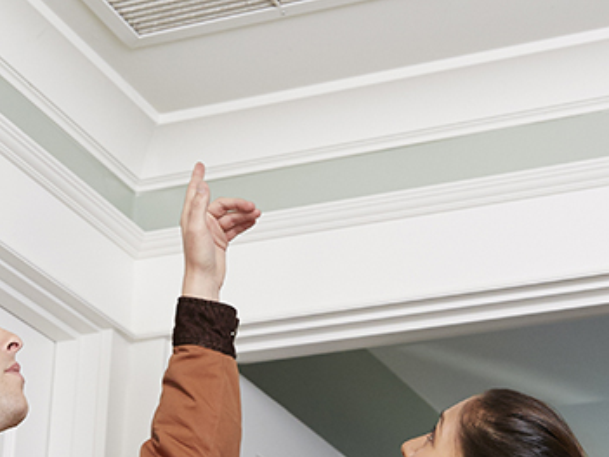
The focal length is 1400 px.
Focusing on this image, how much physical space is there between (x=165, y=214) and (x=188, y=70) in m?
0.34

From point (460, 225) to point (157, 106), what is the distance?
689 millimetres

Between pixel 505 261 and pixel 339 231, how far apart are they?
345 millimetres

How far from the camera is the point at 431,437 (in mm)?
2167

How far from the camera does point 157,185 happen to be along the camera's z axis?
9.68 feet

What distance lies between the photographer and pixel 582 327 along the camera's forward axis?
3.81 meters

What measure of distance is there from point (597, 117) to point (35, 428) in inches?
47.9

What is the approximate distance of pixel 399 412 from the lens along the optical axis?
429 cm

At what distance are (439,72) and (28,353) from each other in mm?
965

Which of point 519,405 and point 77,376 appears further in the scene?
point 77,376

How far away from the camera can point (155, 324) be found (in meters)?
2.86

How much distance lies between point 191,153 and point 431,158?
1.67ft

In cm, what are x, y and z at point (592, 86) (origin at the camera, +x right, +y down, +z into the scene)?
(54, -27, 266)

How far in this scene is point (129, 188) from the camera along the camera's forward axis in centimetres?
295

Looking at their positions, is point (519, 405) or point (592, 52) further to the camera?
point (592, 52)

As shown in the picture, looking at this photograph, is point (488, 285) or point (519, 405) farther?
point (488, 285)

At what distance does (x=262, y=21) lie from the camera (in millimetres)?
2582

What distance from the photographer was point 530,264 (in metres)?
2.59

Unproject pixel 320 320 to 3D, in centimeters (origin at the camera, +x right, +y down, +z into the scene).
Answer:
(3, 18, 273)

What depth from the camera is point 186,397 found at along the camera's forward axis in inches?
77.2

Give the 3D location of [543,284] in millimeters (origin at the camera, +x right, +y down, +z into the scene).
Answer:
(431, 100, 2567)
